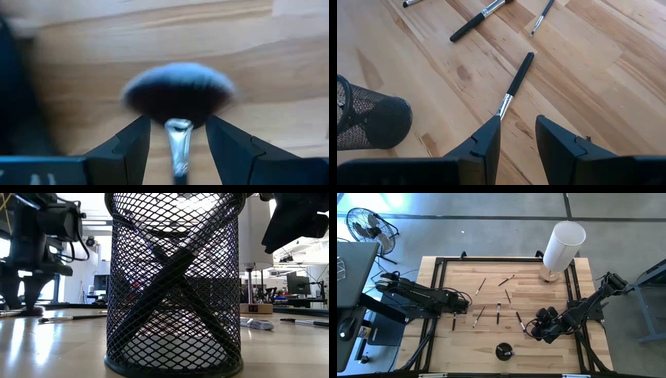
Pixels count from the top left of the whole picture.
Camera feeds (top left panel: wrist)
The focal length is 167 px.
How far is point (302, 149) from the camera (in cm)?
13.1
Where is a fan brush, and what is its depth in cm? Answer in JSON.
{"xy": [178, 100], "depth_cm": 11.5}
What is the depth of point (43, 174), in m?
0.035
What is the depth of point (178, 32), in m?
0.106
